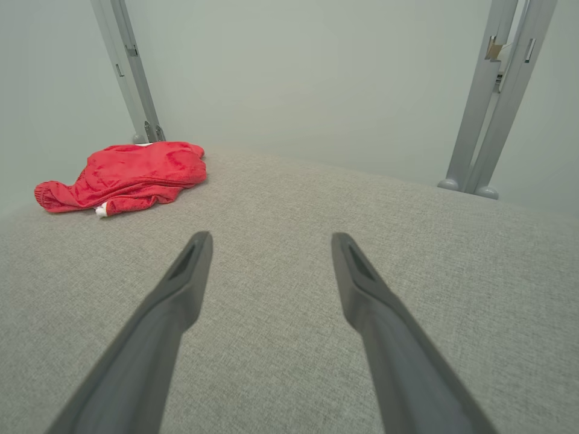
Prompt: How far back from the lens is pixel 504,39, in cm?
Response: 49.5 cm

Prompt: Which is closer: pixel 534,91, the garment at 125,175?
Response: The garment at 125,175

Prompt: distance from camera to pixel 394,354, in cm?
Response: 6.9 cm

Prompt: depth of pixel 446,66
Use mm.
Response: 555 mm

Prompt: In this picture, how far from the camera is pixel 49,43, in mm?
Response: 704 mm

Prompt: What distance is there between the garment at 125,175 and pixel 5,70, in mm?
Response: 620 mm

